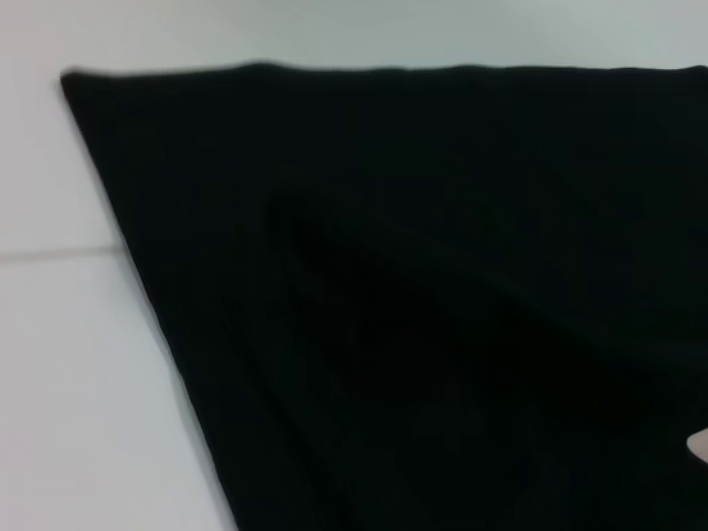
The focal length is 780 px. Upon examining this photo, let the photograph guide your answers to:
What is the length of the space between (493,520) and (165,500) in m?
0.109

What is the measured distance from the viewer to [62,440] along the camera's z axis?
257 millimetres

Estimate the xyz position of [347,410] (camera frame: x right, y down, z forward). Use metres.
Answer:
(-0.002, 0.053, 0.285)

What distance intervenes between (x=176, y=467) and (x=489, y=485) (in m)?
0.109

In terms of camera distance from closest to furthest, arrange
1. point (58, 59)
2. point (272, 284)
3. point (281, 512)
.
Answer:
point (281, 512), point (272, 284), point (58, 59)

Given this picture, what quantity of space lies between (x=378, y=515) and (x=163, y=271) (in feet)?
0.466

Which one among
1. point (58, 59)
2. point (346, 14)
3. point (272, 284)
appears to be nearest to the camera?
point (272, 284)

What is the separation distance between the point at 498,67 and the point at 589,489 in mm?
371

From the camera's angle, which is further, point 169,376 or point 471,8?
point 471,8

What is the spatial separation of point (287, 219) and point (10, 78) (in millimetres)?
188

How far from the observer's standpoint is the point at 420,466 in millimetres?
275

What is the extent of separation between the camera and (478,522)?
0.861ft

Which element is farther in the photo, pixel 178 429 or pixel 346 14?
pixel 346 14

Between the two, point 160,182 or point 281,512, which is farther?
point 160,182

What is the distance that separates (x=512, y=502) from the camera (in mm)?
272

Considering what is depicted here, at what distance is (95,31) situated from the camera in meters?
0.487

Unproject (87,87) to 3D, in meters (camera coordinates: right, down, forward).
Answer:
(-0.146, -0.097, 0.433)

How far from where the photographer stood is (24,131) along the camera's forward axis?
38.9cm

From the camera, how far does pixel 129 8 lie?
524mm

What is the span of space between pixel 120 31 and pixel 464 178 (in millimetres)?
235

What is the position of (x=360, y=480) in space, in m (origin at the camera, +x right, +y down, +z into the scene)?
(0.002, 0.072, 0.261)

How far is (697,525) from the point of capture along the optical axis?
0.906 feet

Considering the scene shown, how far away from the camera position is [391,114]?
1.589ft
